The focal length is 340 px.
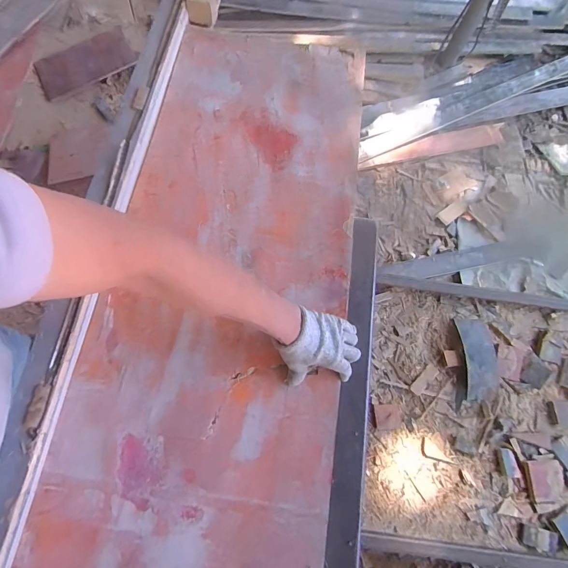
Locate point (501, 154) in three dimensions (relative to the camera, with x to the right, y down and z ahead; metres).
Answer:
(1.009, -0.600, 1.596)

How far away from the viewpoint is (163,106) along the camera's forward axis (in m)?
0.78

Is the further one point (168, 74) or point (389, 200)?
point (389, 200)

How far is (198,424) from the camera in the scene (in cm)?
56.8

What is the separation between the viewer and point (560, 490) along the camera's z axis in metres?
0.62

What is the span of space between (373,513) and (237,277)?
502 mm

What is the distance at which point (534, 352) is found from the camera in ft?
2.31

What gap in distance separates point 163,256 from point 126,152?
48.9cm

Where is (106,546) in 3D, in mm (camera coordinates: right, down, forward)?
(-269, 398, 520)

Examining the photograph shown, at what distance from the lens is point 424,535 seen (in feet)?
1.93

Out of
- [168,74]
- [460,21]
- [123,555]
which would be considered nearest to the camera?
[123,555]

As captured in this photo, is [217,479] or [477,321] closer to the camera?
[217,479]

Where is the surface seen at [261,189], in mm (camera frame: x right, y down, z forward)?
(-47, -200, 724)

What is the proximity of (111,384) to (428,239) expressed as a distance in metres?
1.29

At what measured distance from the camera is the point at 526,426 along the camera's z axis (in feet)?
2.18

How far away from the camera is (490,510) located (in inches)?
23.81

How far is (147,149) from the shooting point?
0.75 metres

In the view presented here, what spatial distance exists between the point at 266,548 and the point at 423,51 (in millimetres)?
2143

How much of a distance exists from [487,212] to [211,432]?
1468 mm

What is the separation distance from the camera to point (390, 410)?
2.203ft

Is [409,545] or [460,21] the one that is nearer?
[409,545]

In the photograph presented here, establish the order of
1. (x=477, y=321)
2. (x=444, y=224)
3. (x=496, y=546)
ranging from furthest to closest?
(x=444, y=224) → (x=477, y=321) → (x=496, y=546)

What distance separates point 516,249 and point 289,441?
1.32 meters
